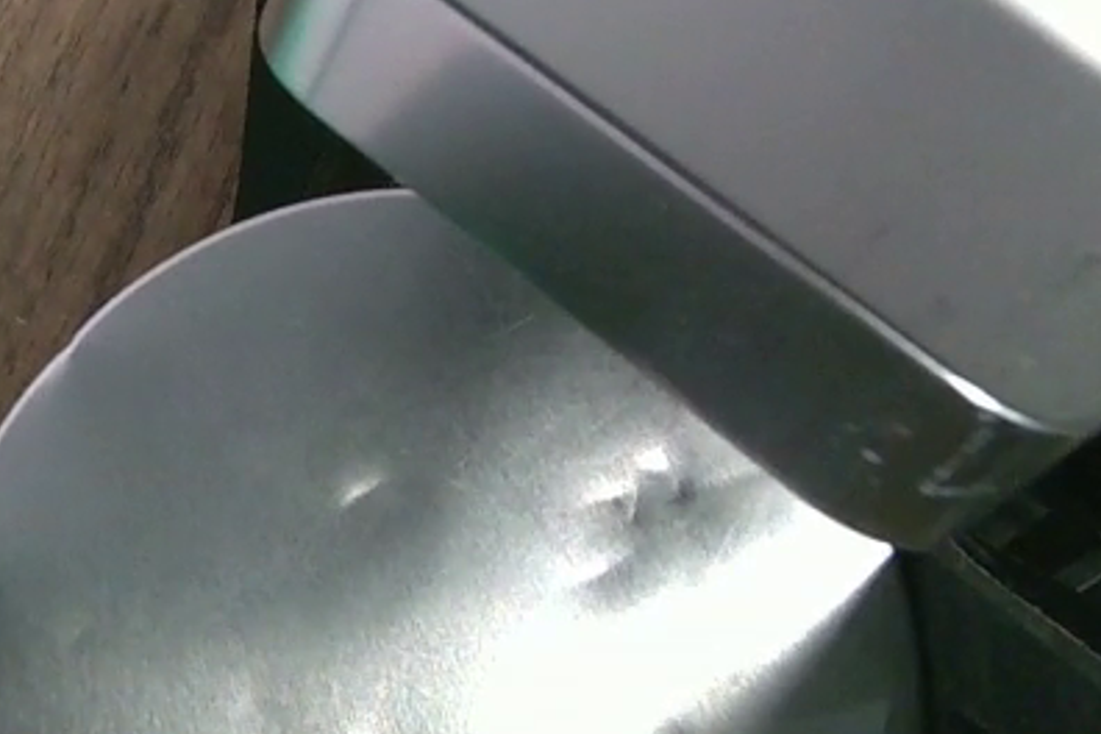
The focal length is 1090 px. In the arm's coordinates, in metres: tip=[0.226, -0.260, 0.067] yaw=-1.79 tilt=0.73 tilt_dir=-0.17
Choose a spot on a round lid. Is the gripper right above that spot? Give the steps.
Round lid: pixel (340, 565)
Spot straight below the gripper: (418, 604)
Gap right in the image ≈ -0.006 m
Gap up in the image ≈ 0.003 m
Image right, in the arm's axes = (cos(yaw), sin(yaw)) = (cos(-1.79), sin(-1.79)) = (-0.217, -0.976)
Image up, in the arm's axes = (-sin(yaw), cos(yaw)) = (0.976, -0.217)
Move = gap right × image right + gap up × image up = -0.006 × (-0.217, -0.976) + 0.003 × (0.976, -0.217) = (0.004, 0.005) m
Target = tip + move = (0.226, -0.260) + (0.004, 0.005) = (0.230, -0.255) m
Distance to move = √(0.004² + 0.005²) = 0.006 m
Lined up (within 0.02 m)? 0.006 < 0.02, so yes
